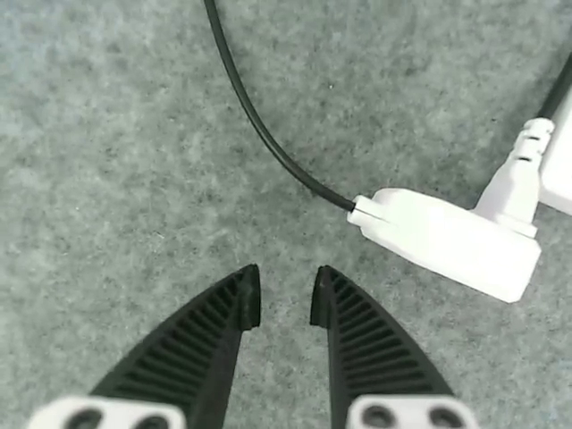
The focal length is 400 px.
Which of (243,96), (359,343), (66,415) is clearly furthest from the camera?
(243,96)

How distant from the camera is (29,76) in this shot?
0.470ft

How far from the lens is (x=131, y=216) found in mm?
148

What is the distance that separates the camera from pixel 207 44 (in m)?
0.145

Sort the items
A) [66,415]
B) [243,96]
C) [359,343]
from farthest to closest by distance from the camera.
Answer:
[243,96] > [359,343] > [66,415]

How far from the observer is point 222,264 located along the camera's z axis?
151mm

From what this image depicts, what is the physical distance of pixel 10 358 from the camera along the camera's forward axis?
0.150 meters

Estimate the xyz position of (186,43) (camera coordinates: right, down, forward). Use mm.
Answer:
(-39, -61, 145)

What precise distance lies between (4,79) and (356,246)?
141 mm

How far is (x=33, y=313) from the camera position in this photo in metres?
0.150

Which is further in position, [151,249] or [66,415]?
[151,249]

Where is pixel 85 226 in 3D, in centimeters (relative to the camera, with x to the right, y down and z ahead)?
(-7.7, 0.4, 14.8)

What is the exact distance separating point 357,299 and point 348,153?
0.058 m

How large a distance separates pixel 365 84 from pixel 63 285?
134 millimetres

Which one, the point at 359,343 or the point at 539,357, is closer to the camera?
the point at 359,343

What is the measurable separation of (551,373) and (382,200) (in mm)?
101

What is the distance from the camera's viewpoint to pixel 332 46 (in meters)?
0.147

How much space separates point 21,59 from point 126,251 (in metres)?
0.078

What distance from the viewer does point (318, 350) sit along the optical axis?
0.507 feet

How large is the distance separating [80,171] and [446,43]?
0.462 ft

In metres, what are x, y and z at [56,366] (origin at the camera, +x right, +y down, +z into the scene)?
(-0.089, 0.057, 0.151)

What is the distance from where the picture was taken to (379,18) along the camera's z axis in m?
0.147

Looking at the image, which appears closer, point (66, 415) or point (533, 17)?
point (66, 415)
